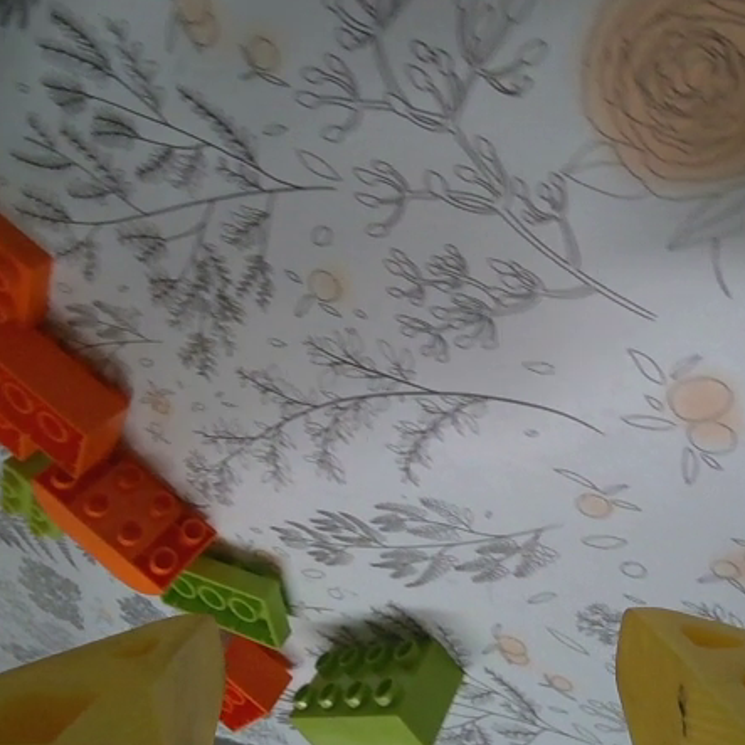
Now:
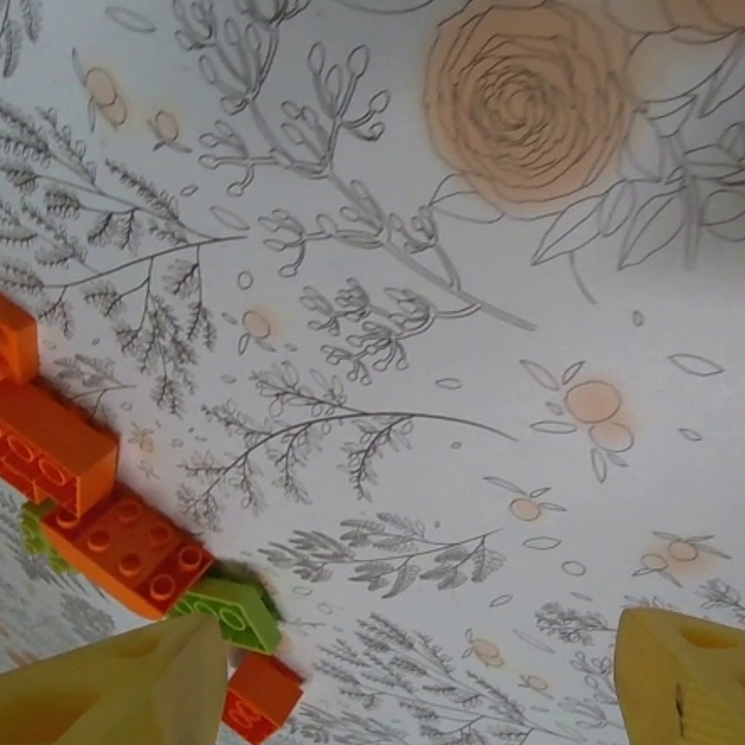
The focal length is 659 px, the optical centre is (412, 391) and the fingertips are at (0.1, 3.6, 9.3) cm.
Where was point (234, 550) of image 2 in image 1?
[242, 526]
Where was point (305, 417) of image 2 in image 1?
[359, 391]
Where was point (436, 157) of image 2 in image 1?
[585, 120]
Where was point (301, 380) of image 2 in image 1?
[365, 351]
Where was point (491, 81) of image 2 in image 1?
[672, 43]
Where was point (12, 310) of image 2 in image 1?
[27, 245]
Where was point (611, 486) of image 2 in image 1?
[698, 489]
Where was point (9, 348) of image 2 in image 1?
[20, 287]
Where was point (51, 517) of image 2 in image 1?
[45, 475]
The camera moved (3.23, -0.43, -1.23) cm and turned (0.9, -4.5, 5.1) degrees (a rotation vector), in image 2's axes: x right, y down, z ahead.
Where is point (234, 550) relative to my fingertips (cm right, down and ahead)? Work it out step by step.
Match in image 1: (242, 526)
Lens distortion: small
Corrected for the turn = (242, 526) rotated by (-0.9, 4.5, -5.1) degrees = (309, 547)
Disparity in x = 309 - 234 = 75 px
Pixels from centre = 309 - 412 = -103 px
Depth = (focal length * move right - pixels from centre * move ahead) / disparity = (659 * 3.23 - (-103) * (-1.23)) / 75 = (2128.57 - 126.69) / 75 = 2001.88 / 75 = 26.7 cm
Right of the camera = (x - centre x) * depth / focal length = (234 - 412) * 26.7 / 659 = -7.2 cm
Down from the camera = (y - centre y) * depth / focal length = (550 - 391) * 26.7 / 659 = 6.4 cm
Offset = (right, down, depth) - fingertips = (-7.2, 6.4, 26.7) - (0.1, 3.6, 9.3) = (-7.3, 2.8, 17.4) cm
Is that point where the fingertips would close? no
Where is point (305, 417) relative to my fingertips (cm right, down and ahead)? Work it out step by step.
Match in image 1: (359, 391)
Lens distortion: small
Corrected for the turn = (359, 391) rotated by (-0.9, 4.5, -5.1) degrees = (411, 404)
Disparity in x = 411 - 305 = 106 px
Pixels from centre = 411 - 412 = -1 px
Depth = (focal length * move right - pixels from centre * move ahead) / disparity = (659 * 3.23 - (-1) * (-1.23)) / 106 = (2128.57 - 1.23) / 106 = 2127.34 / 106 = 20.1 cm
Right of the camera = (x - centre x) * depth / focal length = (305 - 412) * 20.1 / 659 = -3.3 cm
Down from the camera = (y - centre y) * depth / focal length = (417 - 391) * 20.1 / 659 = 0.8 cm
Offset = (right, down, depth) - fingertips = (-3.3, 0.8, 20.1) - (0.1, 3.6, 9.3) = (-3.4, -2.8, 10.8) cm
Is that point where the fingertips would close? no
